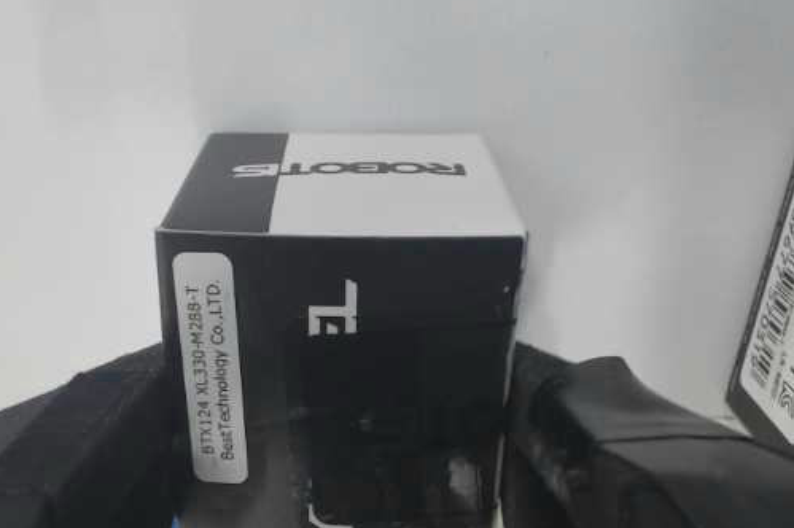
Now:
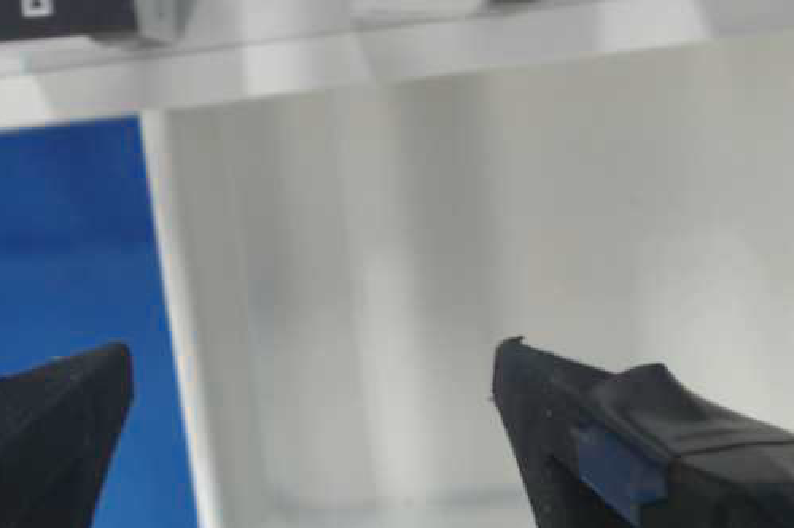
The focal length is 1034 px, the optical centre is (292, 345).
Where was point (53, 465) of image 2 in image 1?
on the gripper
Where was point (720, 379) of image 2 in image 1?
out of view
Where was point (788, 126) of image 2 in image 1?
out of view
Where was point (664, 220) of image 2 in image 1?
out of view
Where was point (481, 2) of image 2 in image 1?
out of view
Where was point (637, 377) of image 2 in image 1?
on the gripper
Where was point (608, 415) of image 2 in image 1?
on the gripper
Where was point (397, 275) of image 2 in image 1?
out of view
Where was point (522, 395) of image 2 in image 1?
on the gripper
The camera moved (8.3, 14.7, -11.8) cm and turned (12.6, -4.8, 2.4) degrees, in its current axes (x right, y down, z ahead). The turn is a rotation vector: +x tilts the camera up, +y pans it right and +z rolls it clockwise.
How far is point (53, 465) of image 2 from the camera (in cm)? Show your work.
Same point in image 1: it moves with the camera, so can't triangulate
Depth ~ 12.2 cm
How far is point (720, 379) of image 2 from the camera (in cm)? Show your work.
Same point in image 1: out of view, so can't triangulate
Depth ~ 40.2 cm
